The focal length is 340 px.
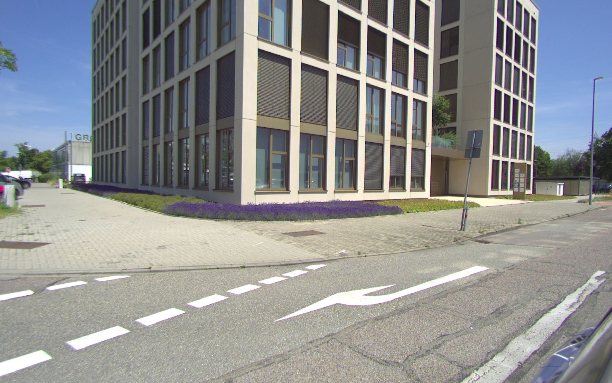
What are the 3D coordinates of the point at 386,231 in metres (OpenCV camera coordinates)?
(2.68, 1.27, 11.28)

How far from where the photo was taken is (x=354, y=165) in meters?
20.9

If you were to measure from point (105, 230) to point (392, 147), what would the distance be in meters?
18.5

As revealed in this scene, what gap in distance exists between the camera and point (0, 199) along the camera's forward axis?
16112 mm

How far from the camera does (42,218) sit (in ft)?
37.3

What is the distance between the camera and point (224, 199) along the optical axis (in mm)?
16454

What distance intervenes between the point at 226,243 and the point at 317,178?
36.9 ft

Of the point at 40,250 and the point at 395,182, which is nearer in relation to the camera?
the point at 40,250

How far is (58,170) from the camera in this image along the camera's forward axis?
70.6 m

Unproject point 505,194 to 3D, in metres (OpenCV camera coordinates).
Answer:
(19.74, 0.30, 33.84)

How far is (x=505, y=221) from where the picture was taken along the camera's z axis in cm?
1460

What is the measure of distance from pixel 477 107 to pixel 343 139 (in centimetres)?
2229

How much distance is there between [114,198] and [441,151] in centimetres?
2661

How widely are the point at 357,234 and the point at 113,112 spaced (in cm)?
3413

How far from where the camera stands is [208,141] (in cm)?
1766

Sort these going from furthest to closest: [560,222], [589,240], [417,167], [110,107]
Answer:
[110,107] > [417,167] > [560,222] > [589,240]

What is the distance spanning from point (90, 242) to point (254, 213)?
5.36 m

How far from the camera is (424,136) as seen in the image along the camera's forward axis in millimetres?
26146

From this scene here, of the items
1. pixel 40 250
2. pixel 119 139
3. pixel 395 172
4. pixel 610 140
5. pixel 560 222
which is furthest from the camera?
pixel 610 140

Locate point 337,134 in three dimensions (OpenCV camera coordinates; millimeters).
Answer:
(1837, -3175, 19493)

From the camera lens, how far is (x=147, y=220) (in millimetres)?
11374

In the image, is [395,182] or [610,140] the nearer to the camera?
[395,182]
